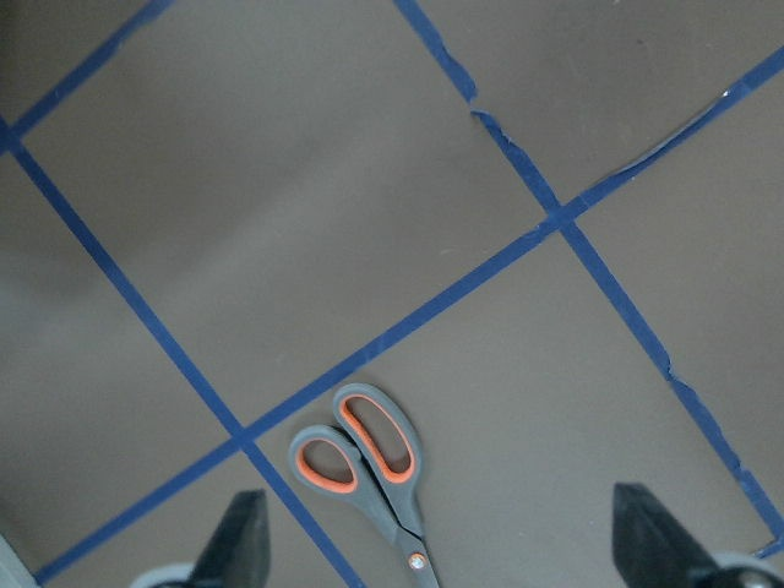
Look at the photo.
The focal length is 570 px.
**Question:** Camera-to-handle at (398, 484) range?
**Answer:** 349mm.

**Question:** How far apart sideways are the gripper tips and the handle at (398, 484), and in what direction?
**Answer:** 11mm to the left.

